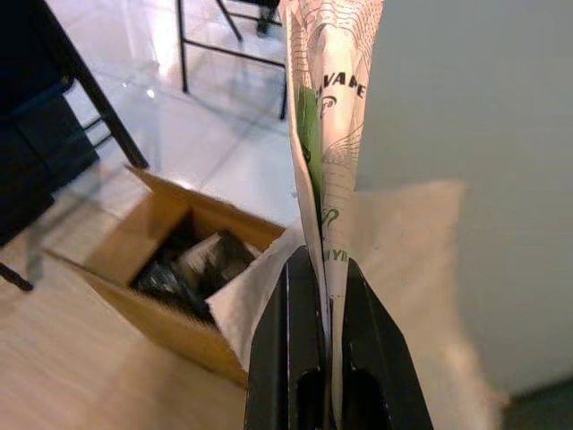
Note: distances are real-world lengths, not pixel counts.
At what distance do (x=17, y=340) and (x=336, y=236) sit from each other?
3.227 ft

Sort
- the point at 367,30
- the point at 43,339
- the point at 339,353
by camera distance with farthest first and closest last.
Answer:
the point at 43,339, the point at 367,30, the point at 339,353

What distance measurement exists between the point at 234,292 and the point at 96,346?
2.771ft

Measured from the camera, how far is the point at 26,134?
82.2 cm

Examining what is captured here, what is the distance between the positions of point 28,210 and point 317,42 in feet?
3.39

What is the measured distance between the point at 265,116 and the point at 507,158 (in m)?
0.97

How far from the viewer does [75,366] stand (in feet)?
2.56

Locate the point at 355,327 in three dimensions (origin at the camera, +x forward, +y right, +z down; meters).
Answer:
(0.071, 0.013, 0.023)

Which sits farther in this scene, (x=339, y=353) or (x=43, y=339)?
(x=43, y=339)

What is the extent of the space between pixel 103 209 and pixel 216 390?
550mm

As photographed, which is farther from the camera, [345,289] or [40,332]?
[40,332]

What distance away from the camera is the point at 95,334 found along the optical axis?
2.661 ft

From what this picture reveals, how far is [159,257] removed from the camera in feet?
1.93

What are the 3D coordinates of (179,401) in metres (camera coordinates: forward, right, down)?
(0.771, -0.229, 0.405)

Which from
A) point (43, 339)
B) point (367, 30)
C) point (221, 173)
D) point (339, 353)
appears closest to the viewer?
point (339, 353)

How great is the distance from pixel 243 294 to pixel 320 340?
1.86 inches

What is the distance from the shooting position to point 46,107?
0.83 metres

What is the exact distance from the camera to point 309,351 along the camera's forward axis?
0.07 meters

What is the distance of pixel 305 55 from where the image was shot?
105 mm

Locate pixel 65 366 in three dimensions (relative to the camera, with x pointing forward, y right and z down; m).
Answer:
(0.779, -0.475, 0.335)

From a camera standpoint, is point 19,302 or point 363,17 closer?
point 363,17

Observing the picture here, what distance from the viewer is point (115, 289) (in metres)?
0.46

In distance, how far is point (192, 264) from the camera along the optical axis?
62.1cm
